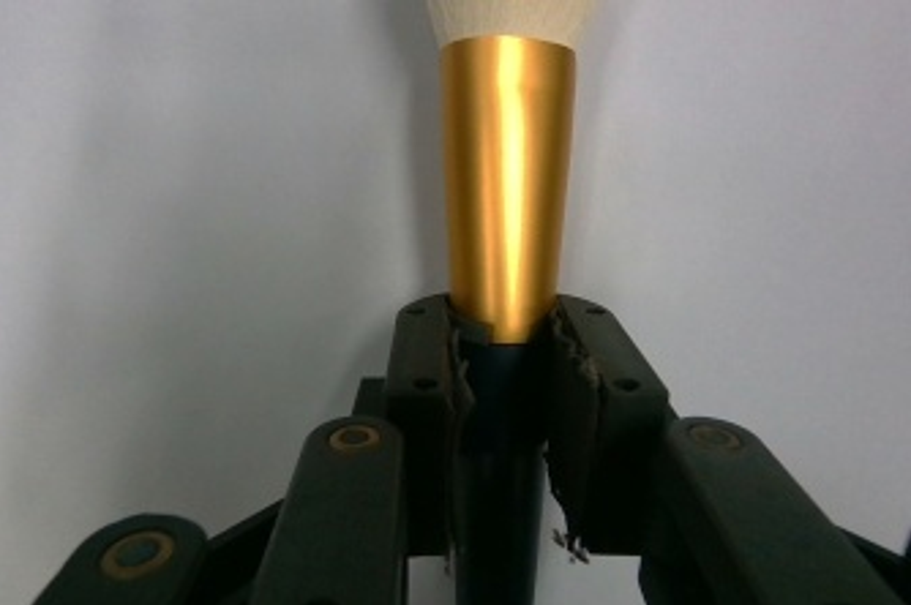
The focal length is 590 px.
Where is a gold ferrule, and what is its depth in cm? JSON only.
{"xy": [505, 74], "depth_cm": 7.6}
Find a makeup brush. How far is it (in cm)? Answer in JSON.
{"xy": [505, 39], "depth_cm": 7.5}
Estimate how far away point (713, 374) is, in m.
0.114
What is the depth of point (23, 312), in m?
0.115
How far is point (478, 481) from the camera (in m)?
0.089
